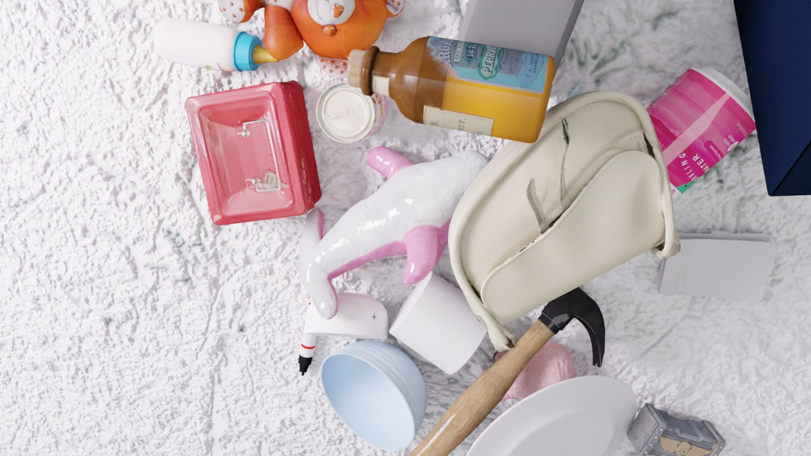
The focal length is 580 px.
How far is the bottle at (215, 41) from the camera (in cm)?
67.3
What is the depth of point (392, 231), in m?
0.619
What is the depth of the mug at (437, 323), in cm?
71.7
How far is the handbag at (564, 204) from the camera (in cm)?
53.2
